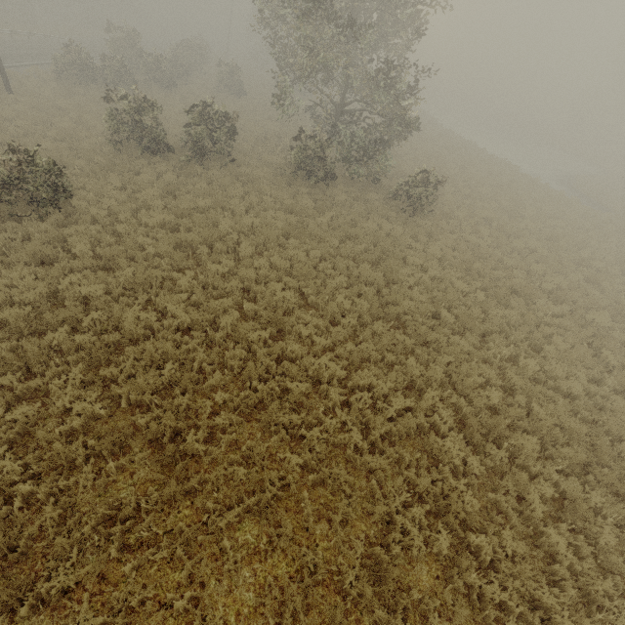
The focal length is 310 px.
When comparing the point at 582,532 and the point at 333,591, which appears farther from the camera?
the point at 582,532

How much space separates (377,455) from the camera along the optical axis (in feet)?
21.4

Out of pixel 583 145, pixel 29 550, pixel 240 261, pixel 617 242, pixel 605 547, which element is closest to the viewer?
pixel 29 550

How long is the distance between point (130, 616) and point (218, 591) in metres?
1.21

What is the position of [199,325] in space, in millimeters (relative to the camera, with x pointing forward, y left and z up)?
(8367, 3020, -353)

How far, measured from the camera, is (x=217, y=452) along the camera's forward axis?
6141mm

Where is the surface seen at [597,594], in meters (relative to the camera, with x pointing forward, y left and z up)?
(5.63, -5.13, -5.08)

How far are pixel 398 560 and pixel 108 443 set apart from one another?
222 inches

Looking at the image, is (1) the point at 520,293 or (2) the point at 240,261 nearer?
(2) the point at 240,261

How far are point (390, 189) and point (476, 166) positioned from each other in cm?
1369

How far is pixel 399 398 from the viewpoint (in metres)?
7.48

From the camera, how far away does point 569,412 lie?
8469 mm

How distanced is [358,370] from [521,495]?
4.39 metres

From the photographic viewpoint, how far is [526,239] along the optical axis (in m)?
17.1

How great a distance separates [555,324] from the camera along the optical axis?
11875 mm

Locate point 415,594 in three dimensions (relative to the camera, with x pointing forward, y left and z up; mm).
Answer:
(5160, -1701, -4652)

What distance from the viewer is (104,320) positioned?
7.82 meters

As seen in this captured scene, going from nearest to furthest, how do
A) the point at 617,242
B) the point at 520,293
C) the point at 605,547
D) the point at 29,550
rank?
the point at 29,550 < the point at 605,547 < the point at 520,293 < the point at 617,242

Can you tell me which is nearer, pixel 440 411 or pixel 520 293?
pixel 440 411

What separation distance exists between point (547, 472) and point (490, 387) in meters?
2.28

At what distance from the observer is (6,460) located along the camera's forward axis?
5.21 meters

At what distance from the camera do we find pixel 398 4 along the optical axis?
16219 mm
